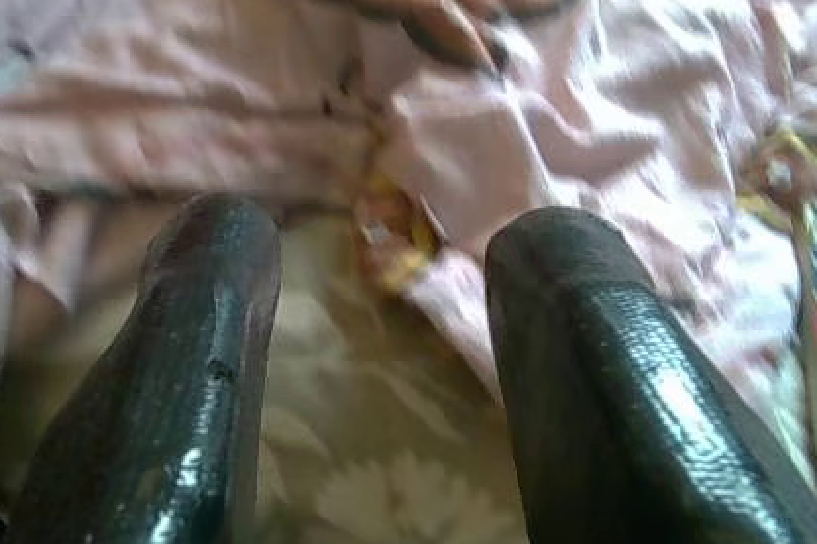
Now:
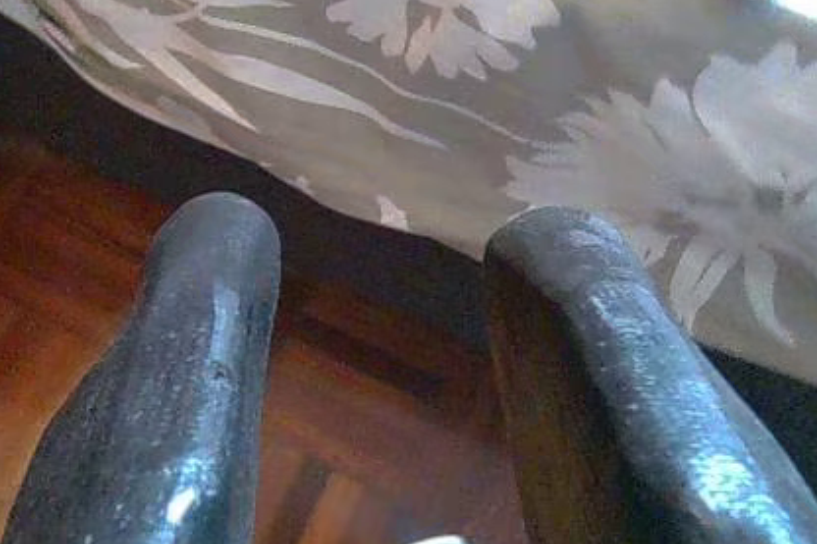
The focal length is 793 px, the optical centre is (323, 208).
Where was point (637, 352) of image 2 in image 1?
on the gripper
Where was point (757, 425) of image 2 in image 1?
on the gripper
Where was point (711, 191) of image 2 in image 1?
out of view
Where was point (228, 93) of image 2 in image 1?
out of view
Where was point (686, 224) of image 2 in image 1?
out of view
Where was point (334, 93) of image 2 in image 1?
out of view
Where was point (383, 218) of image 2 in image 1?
out of view
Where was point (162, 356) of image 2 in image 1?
on the gripper
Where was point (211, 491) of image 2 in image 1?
on the gripper
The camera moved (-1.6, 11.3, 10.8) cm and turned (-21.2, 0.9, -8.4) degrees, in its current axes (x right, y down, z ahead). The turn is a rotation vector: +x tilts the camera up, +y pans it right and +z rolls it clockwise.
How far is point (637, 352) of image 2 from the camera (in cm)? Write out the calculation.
Same point in image 1: it moves with the camera, so can't triangulate
Depth ≈ 6.6 cm
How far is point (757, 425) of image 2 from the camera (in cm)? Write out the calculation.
Same point in image 1: it moves with the camera, so can't triangulate
Depth ≈ 6.1 cm
